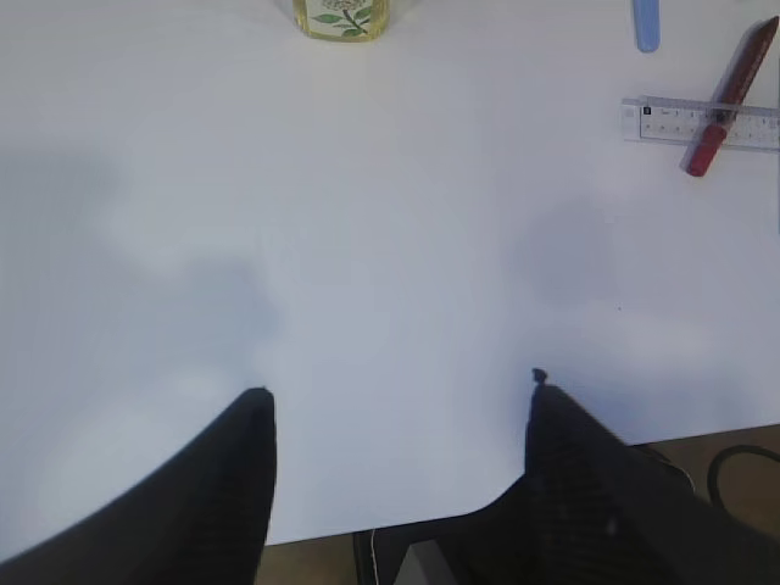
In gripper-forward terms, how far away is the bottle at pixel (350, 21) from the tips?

12 inches along the approach axis.

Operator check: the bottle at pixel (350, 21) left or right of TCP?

Left, as far as I can tell.

